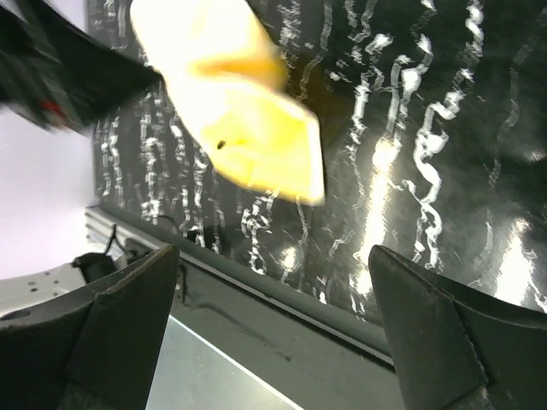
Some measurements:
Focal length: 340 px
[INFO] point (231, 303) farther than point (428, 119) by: 21.4 cm
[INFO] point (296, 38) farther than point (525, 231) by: 10.6 cm
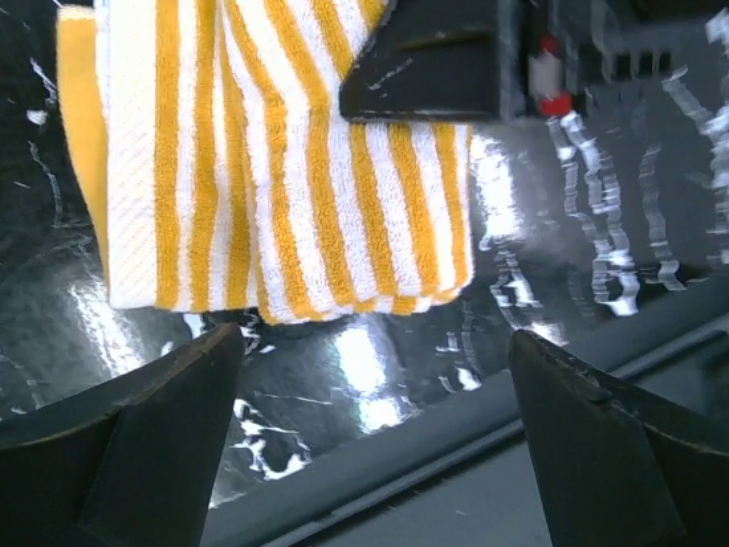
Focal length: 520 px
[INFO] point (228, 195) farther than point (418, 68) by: 5.9 cm
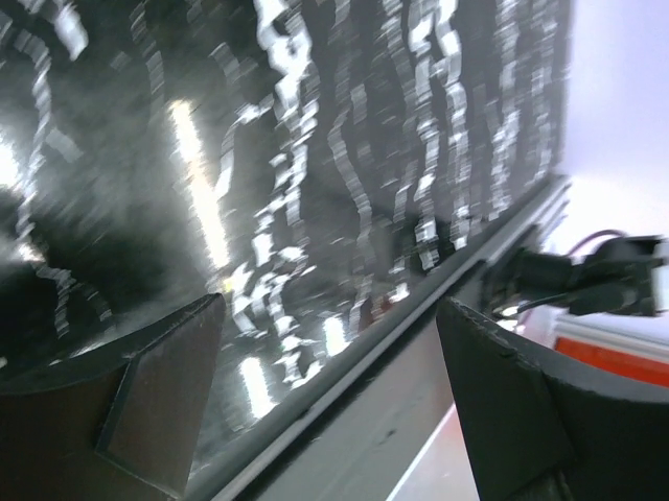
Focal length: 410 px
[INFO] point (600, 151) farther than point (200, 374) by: 53.9 cm
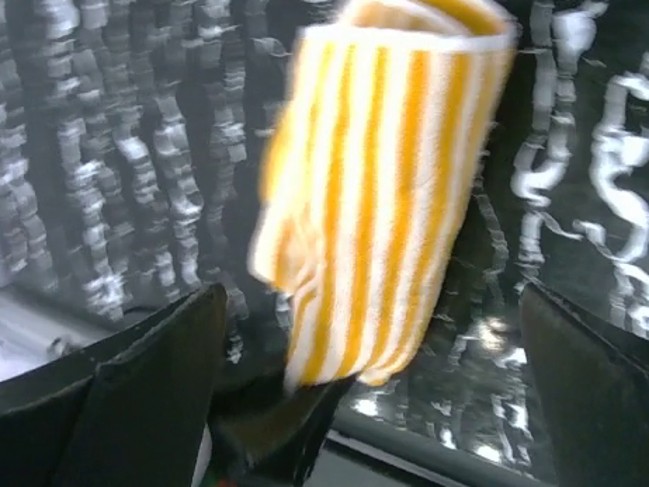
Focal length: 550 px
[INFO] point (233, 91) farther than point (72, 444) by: 31.2 cm
